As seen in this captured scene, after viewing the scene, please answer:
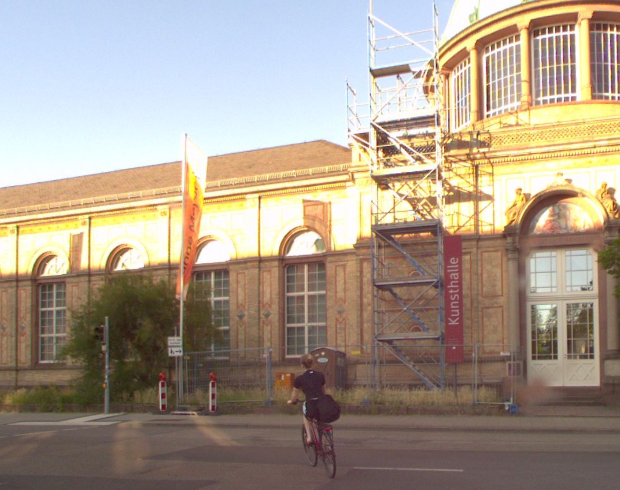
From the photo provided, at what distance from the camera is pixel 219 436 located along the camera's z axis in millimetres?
13830

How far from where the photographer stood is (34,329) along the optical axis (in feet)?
105

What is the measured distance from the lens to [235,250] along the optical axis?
2726 cm

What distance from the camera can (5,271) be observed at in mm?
33383

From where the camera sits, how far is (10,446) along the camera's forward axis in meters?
12.9

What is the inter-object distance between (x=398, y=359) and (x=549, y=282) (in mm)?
6587

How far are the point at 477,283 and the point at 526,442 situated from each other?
1081cm

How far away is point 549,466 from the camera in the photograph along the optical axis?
25.4 feet

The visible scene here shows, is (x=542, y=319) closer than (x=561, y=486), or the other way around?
(x=561, y=486)

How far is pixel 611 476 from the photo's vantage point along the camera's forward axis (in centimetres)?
673

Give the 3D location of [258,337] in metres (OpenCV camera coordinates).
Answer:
(-2.23, 4.17, 25.82)

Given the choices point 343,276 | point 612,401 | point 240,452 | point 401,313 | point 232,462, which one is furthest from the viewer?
point 343,276

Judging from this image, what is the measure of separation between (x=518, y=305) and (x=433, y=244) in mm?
4189

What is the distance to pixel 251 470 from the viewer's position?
27.4 ft

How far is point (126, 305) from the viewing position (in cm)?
2209

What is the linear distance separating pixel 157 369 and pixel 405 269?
414 inches

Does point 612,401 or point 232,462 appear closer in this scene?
point 232,462

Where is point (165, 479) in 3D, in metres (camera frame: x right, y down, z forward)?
(-2.03, 3.27, 7.87)

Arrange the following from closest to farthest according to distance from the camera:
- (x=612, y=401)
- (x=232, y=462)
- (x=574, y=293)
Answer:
(x=232, y=462) < (x=612, y=401) < (x=574, y=293)

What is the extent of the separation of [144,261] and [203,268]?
10.8 ft

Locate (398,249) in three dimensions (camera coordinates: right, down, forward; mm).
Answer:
(3672, 189, 22861)

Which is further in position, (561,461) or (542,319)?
(542,319)

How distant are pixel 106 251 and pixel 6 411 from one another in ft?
31.6
